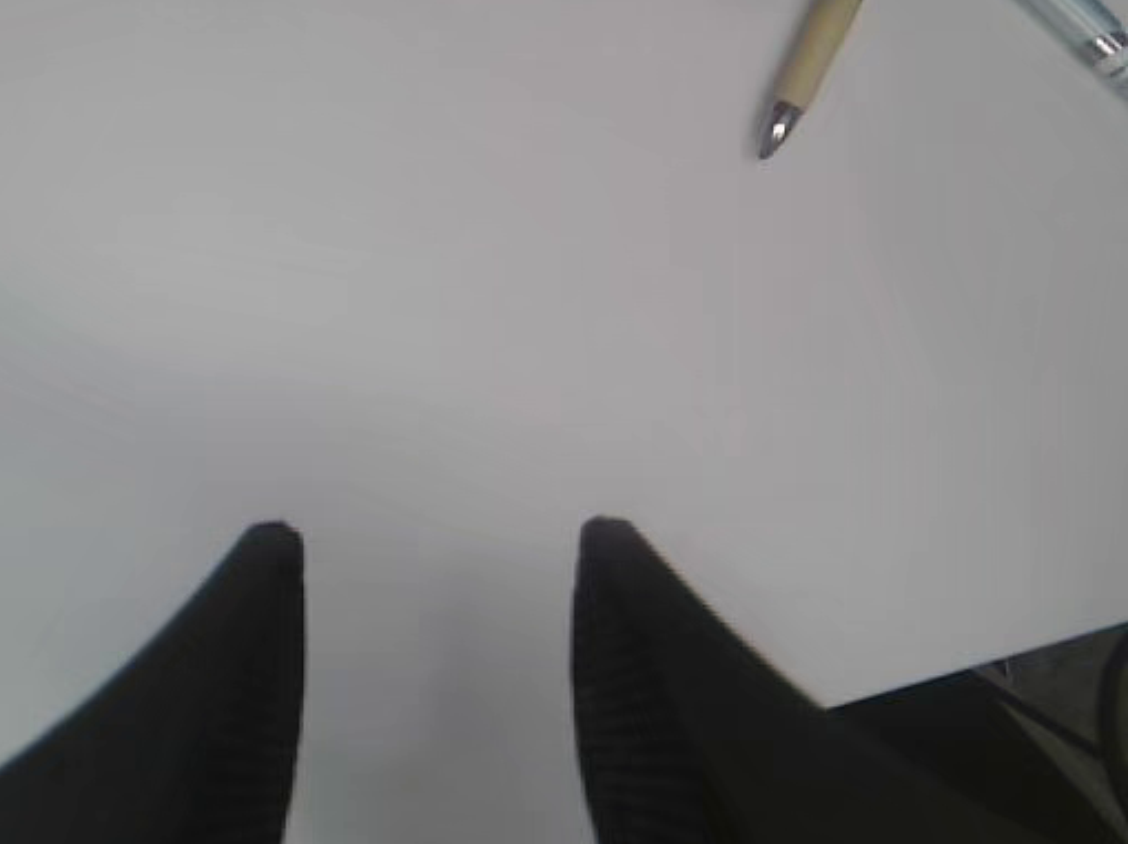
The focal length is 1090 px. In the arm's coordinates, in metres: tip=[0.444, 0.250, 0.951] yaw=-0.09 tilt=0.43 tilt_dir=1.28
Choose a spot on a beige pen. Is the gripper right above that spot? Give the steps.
Beige pen: pixel (796, 94)
Spot straight below the gripper: (367, 462)
Gap right in the image ≈ 0.121 m
Gap up in the image ≈ 0.106 m
Image right, in the arm's axes = (cos(yaw), sin(yaw)) = (cos(-0.09), sin(-0.09)) = (0.996, -0.090)
Image up, in the arm's axes = (-sin(yaw), cos(yaw)) = (0.090, 0.996)
Move = gap right · image right + gap up · image up = 0.121 · (0.996, -0.090) + 0.106 · (0.090, 0.996) = (0.130, 0.095) m
New position = tip + move = (0.444, 0.250) + (0.130, 0.095) = (0.574, 0.345) m
Length of the move = √(0.130² + 0.095²) = 0.161 m
Lined up (within 0.02 m)? 0.161 ≥ 0.02, so no
